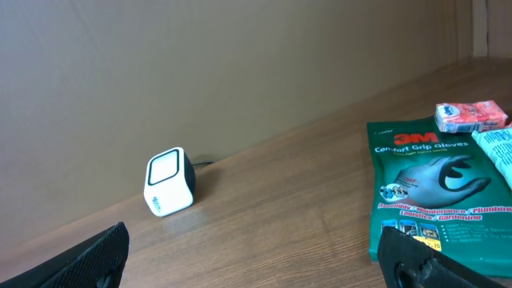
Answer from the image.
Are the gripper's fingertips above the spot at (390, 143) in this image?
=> No.
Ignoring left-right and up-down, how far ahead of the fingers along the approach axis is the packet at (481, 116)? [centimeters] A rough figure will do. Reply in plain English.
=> Along the gripper's pointing direction, the packet at (481, 116) lies ahead of the fingertips by 28 centimeters.
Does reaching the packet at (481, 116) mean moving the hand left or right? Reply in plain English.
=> Relative to my fingers, the packet at (481, 116) is on my right.
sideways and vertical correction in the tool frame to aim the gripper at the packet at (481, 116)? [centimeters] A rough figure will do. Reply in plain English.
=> To line the gripper up with the packet at (481, 116) in its own frame, it should move 32 centimeters to the right and 4 centimeters down.
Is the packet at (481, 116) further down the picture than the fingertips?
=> No.
